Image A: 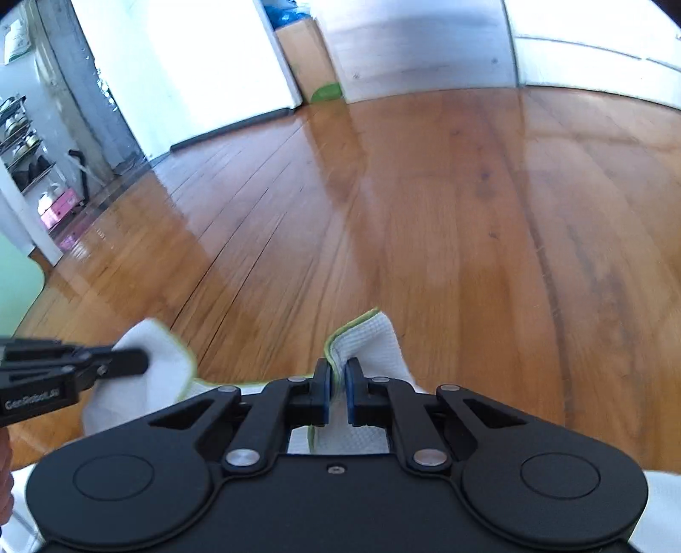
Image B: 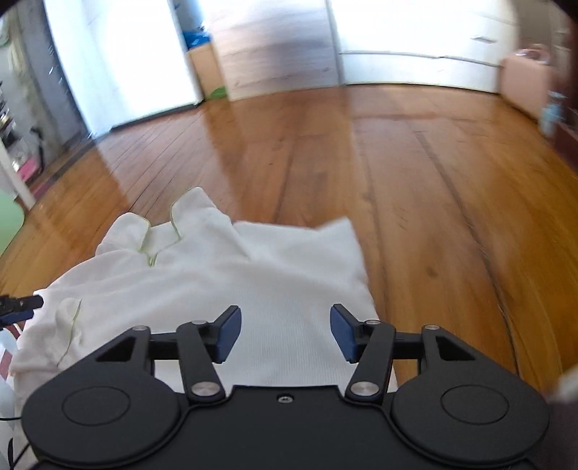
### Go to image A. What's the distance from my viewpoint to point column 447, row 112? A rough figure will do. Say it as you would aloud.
Twenty-two inches

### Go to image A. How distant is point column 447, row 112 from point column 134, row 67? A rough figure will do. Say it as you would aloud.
Fifty inches

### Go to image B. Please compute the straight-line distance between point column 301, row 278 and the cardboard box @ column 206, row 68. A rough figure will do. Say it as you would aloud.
Forty inches

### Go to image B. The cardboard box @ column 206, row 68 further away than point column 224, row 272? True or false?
True

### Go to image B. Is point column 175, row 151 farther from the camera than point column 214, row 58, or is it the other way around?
Point column 214, row 58

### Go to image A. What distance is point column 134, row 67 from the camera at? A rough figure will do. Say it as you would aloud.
Thirty-four inches

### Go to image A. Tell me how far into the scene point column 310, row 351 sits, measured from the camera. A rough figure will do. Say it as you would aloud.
Ten inches

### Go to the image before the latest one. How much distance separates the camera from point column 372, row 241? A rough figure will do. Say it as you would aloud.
Thirteen inches

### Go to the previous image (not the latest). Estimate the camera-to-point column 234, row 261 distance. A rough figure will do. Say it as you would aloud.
Fifteen inches

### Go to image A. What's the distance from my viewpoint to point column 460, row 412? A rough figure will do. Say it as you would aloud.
Three inches

